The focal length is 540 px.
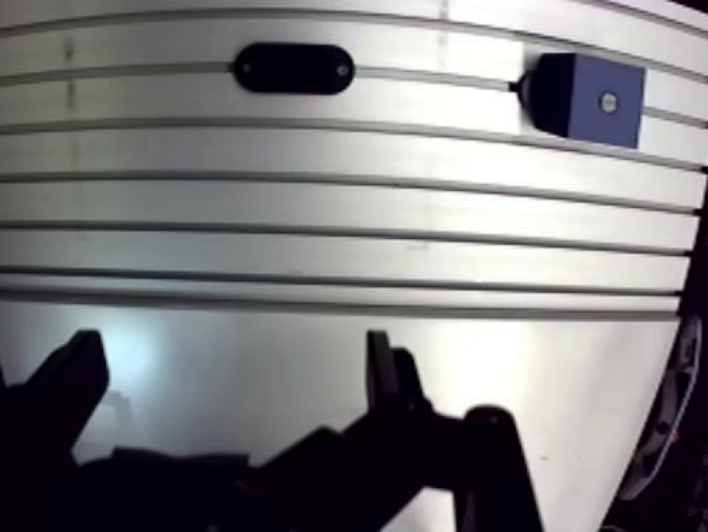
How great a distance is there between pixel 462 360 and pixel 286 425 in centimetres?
20.0

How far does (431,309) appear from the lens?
1.779 ft

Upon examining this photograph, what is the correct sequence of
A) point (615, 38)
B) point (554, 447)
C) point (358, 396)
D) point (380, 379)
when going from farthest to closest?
1. point (554, 447)
2. point (358, 396)
3. point (615, 38)
4. point (380, 379)

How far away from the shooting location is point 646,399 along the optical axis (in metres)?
0.599

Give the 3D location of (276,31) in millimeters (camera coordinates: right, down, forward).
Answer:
(-66, -206, 441)

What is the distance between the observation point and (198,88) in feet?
1.487

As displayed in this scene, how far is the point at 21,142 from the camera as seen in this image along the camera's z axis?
17.80 inches

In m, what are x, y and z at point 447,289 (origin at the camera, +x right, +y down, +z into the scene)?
(0.094, 0.023, 0.540)

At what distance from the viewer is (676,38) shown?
46.0 centimetres

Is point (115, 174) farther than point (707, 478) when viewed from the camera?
No

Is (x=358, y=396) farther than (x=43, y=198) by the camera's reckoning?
Yes

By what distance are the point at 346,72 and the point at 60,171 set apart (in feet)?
0.955

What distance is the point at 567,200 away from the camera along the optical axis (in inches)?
20.32

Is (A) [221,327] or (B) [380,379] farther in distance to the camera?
(A) [221,327]

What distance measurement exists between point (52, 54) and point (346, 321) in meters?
0.388

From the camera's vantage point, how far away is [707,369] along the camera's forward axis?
180.0cm

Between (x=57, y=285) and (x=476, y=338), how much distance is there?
0.442 meters

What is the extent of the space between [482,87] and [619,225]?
210 millimetres

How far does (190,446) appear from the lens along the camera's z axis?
22.25 inches

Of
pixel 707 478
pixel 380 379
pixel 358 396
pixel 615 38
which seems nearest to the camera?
pixel 380 379

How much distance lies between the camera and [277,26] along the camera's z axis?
44.0 centimetres

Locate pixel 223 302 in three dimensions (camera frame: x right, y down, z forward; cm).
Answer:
(-12.7, 3.5, 52.1)

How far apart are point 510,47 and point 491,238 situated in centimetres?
18.8
